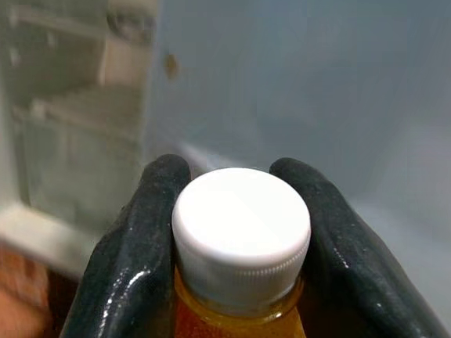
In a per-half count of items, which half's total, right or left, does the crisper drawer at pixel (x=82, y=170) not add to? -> right
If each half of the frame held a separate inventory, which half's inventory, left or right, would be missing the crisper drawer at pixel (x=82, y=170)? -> right
